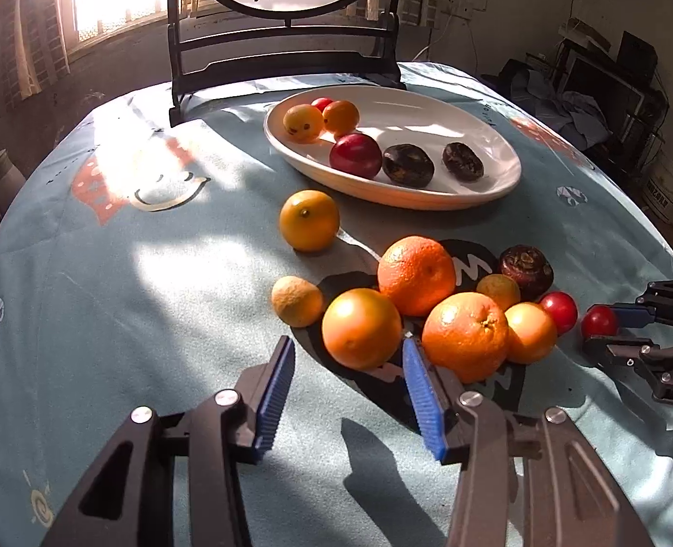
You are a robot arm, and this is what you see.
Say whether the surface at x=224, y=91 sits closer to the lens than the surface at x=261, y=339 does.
No.
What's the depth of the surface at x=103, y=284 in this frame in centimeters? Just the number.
15.6
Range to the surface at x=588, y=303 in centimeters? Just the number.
17.3
